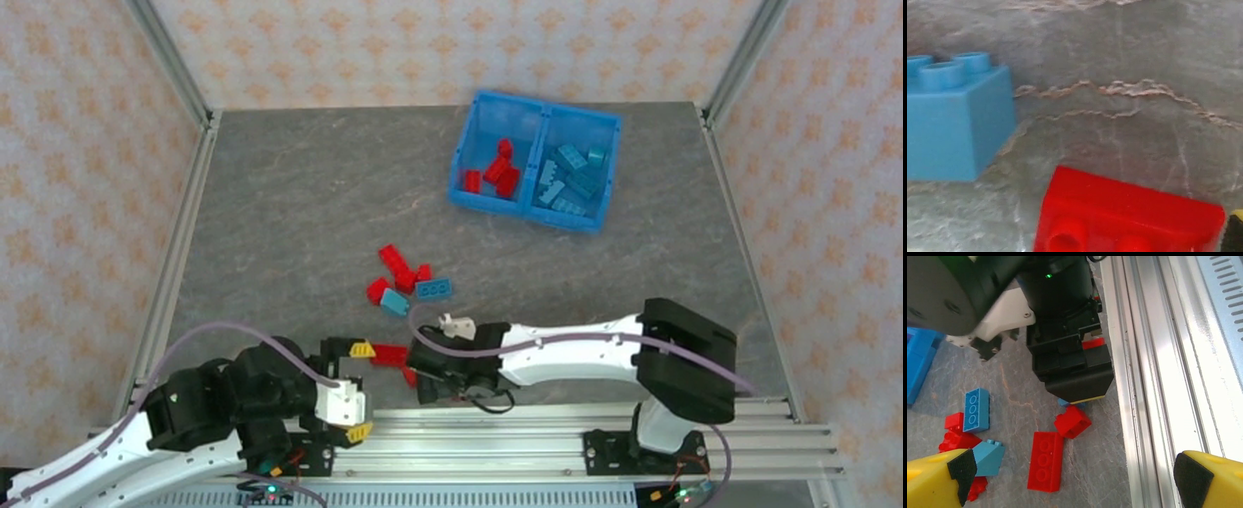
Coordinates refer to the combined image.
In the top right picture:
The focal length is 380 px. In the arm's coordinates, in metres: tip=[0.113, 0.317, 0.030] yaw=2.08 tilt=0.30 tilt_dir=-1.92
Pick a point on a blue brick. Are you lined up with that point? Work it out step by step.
Blue brick: pixel (923, 121)
Going straight down, the gripper lands at: (1060, 227)
Offset right in the picture ≈ -0.025 m
Offset up in the picture ≈ 0.030 m
Picture right, in the arm's axes = (cos(yaw), sin(yaw)) = (cos(2.08), sin(2.08)) = (-0.487, 0.873)
Picture up, in the arm's axes = (-sin(yaw), cos(yaw)) = (-0.873, -0.487)
Move = offset right × picture right + offset up × picture up = -0.025 × (-0.487, 0.873) + 0.030 × (-0.873, -0.487) = (-0.014, -0.036) m
Target = tip + move = (0.113, 0.317) + (-0.014, -0.036) = (0.099, 0.281) m
Length of the move = √((-0.014)² + (-0.036)²) = 0.039 m
Lined up (within 0.02 m)? 0.039 ≥ 0.02, so no
